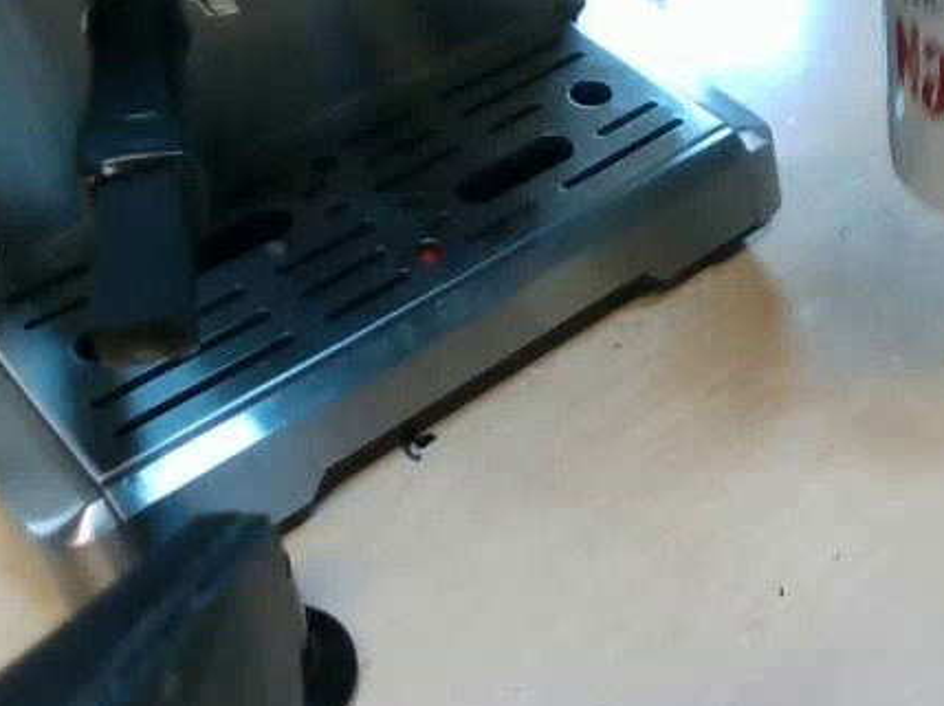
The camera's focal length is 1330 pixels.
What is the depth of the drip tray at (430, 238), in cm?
51.3
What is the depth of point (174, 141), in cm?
31.1
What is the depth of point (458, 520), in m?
0.47
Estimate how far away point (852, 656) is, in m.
0.44
